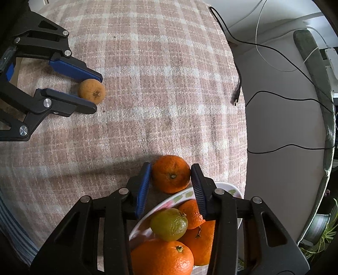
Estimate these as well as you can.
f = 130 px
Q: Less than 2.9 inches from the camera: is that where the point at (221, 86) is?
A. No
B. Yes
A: A
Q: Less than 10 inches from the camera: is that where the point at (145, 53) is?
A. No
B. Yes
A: B
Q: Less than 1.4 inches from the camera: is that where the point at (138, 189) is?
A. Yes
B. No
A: B
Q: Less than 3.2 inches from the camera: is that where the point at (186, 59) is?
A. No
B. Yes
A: A
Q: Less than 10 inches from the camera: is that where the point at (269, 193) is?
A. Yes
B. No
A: B
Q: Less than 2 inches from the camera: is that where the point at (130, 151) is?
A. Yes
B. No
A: B
